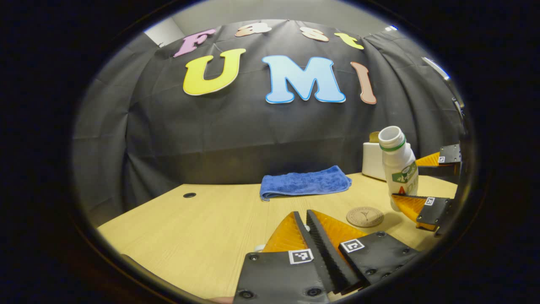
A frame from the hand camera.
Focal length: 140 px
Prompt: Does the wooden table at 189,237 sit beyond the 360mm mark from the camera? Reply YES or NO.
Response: NO

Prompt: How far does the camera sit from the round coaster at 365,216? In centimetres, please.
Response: about 22.3cm

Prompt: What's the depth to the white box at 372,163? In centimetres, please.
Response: about 44.3cm

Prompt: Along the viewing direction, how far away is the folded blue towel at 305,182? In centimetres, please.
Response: about 48.6cm

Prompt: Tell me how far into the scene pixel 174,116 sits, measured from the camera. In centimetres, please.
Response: about 52.7cm

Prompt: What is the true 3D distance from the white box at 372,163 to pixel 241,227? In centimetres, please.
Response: about 55.3cm

